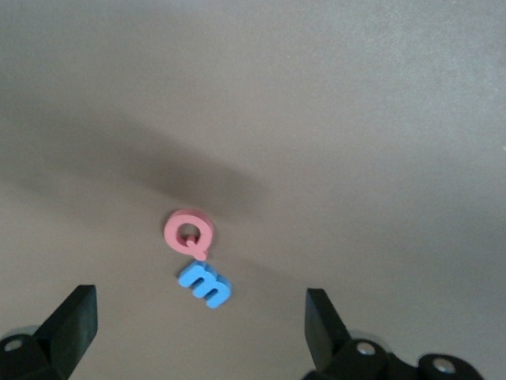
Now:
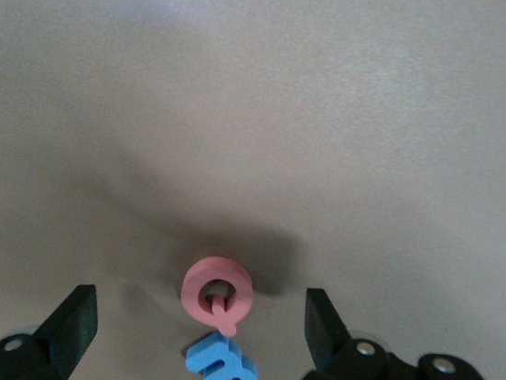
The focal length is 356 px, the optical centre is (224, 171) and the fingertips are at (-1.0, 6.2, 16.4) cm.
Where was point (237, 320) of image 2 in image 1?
[205, 248]
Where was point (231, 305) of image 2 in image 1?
[198, 239]
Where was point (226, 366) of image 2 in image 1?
[205, 281]
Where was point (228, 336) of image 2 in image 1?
[202, 260]
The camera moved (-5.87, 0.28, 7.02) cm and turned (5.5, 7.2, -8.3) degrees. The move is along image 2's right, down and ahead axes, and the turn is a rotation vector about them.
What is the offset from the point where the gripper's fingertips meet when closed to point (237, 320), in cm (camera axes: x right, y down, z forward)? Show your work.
Same point in image 1: (205, 248)
Lens distortion: small
Without the rotation = (205, 248) rotated by (-5.5, -7.2, 8.3) degrees = (145, 279)
Parallax in x = 145 − 237 = -92 px
Pixels from centre = 145 − 224 = -79 px
Depth = (focal length × move right − pixels from centre × move ahead) ÷ parallax = (356 × (-5.87) − (-79) × 7.02) ÷ (-92) = (-2089.72 − (-554.58)) ÷ (-92) = -1535.14 ÷ (-92) = 16.7 cm
Right of the camera = (x − centre x) × depth ÷ focal length = (237 − 224) × 16.7 ÷ 356 = 0.6 cm
Down from the camera = (y − centre y) × depth ÷ focal length = (320 − 171) × 16.7 ÷ 356 = 7.0 cm
Offset = (right, down, depth) − fingertips = (0.6, 7.0, 16.7) − (-1.0, 6.2, 16.4) = (1.6, 0.8, 0.3) cm
Between the fingers? yes
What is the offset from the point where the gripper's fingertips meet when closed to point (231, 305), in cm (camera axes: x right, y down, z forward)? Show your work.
Same point in image 1: (198, 239)
Lens distortion: small
Without the rotation = (198, 239) rotated by (-5.5, -7.2, 8.3) degrees = (139, 269)
Parallax in x = 139 − 231 = -92 px
Pixels from centre = 139 − 224 = -85 px
Depth = (focal length × move right − pixels from centre × move ahead) ÷ parallax = (356 × (-5.87) − (-85) × 7.02) ÷ (-92) = (-2089.72 − (-596.7)) ÷ (-92) = -1493.02 ÷ (-92) = 16.2 cm
Right of the camera = (x − centre x) × depth ÷ focal length = (231 − 224) × 16.2 ÷ 356 = 0.3 cm
Down from the camera = (y − centre y) × depth ÷ focal length = (305 − 171) × 16.2 ÷ 356 = 6.1 cm
Offset = (right, down, depth) − fingertips = (0.3, 6.1, 16.2) − (-1.0, 6.2, 16.4) = (1.3, -0.1, -0.2) cm
Between the fingers? yes
